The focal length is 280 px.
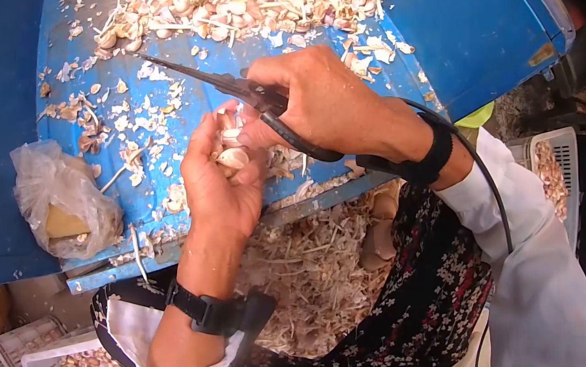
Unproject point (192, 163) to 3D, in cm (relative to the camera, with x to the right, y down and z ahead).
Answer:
(-8.6, -1.7, 23.0)

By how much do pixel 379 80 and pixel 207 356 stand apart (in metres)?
0.40

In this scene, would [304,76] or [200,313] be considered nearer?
[304,76]

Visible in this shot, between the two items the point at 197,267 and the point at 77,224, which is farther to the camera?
the point at 77,224

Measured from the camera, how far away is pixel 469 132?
793 mm

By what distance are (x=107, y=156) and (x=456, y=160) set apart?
0.38 meters

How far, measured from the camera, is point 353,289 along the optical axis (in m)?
0.62

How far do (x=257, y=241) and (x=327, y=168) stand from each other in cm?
24.0

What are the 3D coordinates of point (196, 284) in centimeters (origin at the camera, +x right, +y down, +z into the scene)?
(-8.2, 9.1, 22.6)

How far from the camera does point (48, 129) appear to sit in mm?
287

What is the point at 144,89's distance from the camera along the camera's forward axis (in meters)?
0.32

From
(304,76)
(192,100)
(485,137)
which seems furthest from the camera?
(192,100)

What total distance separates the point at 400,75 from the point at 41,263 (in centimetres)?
55.7

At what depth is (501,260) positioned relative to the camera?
0.714ft

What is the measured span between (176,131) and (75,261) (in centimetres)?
22.1

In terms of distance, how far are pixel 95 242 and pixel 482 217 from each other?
0.39 metres

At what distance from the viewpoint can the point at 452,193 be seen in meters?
0.22

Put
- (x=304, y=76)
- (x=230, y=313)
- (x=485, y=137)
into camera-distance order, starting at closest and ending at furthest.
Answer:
(x=304, y=76) → (x=485, y=137) → (x=230, y=313)

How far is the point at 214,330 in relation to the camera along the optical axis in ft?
0.75

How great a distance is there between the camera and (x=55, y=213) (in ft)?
0.75

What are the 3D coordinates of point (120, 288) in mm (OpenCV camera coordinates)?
(-184, 122, 252)

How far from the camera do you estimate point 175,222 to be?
30.3cm

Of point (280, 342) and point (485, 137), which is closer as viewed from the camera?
point (485, 137)
